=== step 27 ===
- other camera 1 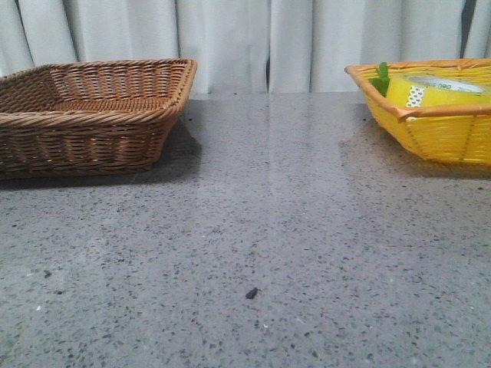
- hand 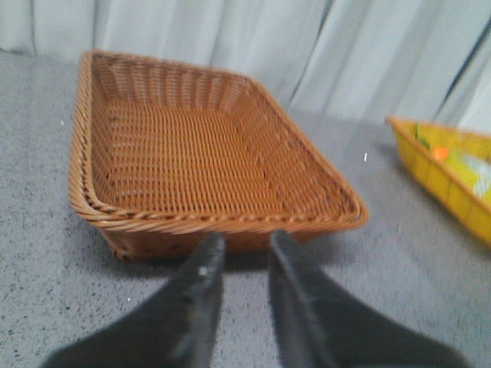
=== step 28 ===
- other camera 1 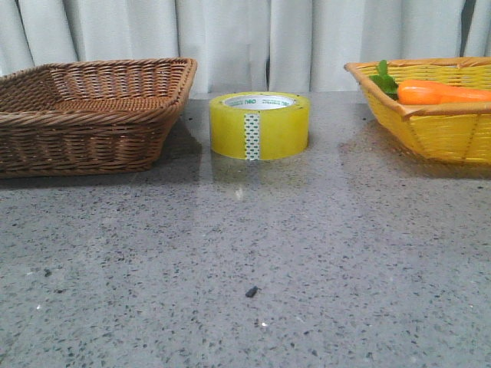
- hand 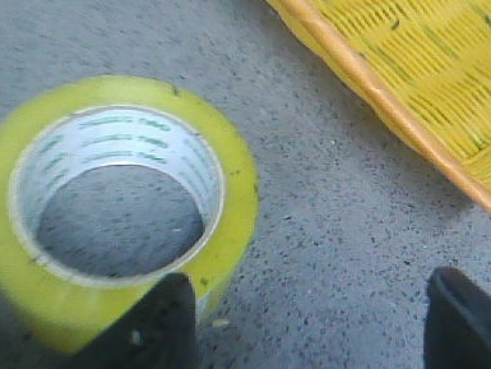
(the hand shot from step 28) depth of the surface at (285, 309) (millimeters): 300
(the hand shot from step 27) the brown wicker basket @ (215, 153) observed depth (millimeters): 459
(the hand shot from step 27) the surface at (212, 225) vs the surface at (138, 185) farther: surface at (138, 185)
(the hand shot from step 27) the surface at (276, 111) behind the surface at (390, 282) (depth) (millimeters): 118
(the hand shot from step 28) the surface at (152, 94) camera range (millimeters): 291
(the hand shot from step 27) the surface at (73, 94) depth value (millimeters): 506
